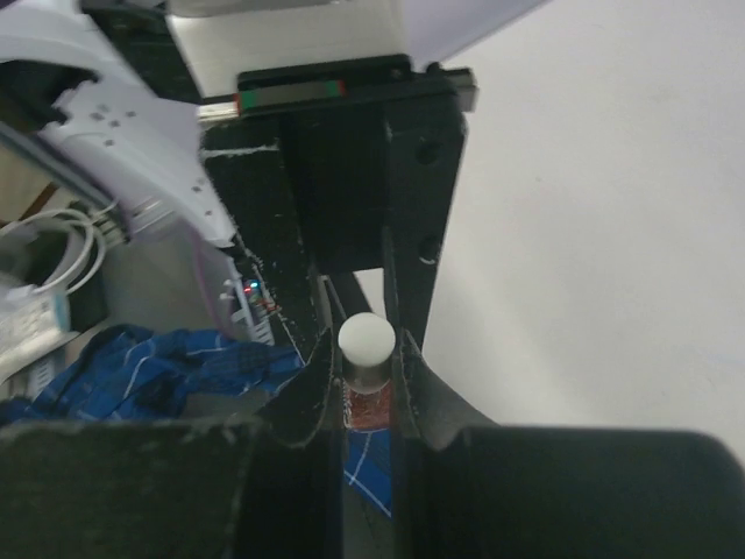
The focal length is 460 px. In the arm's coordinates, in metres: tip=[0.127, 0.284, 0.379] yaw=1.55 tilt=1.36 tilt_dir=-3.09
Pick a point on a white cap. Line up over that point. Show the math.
White cap: pixel (367, 338)
Spot straight below the gripper: (483, 456)
Offset right in the picture ~ 0.007 m, after correcting for the viewing angle (in raw pixels, the point is left of the landing spot)
Offset up in the picture ~ -0.008 m, after correcting for the viewing angle (in raw pixels, the point is above the landing spot)
Picture right, in the arm's axes = (cos(yaw), sin(yaw)) = (cos(1.55), sin(1.55)) = (0.021, 1.000)
Picture up, in the arm's axes = (-sin(yaw), cos(yaw)) = (-1.000, 0.021)
Move = offset right * picture right + offset up * picture up = 0.007 * (0.021, 1.000) + (-0.008) * (-1.000, 0.021) = (0.008, 0.007) m
New position = tip + move = (0.127, 0.284) + (0.008, 0.007) = (0.135, 0.291) m
Distance to move = sqrt(0.008**2 + 0.007**2) = 0.011 m
Lined up already (within 0.02 m)? 0.011 < 0.02, so yes
